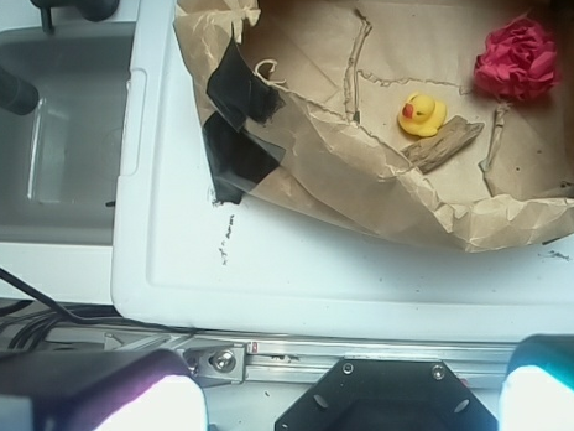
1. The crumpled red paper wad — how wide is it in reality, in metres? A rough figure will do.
roughly 0.05 meters
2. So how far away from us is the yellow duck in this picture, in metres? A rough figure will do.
roughly 0.28 meters
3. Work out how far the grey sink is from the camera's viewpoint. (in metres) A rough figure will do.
roughly 0.31 meters
